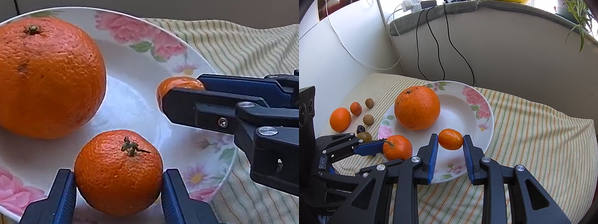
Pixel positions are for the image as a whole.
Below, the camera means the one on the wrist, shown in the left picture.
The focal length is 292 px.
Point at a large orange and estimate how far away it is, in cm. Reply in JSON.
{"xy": [39, 79], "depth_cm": 13.1}
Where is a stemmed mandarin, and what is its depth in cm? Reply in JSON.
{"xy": [119, 172], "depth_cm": 10.4}
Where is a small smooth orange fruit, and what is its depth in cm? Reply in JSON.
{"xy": [174, 83], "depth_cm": 15.2}
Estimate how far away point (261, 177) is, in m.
0.085
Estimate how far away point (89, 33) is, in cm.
22.4
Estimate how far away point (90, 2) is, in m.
0.439
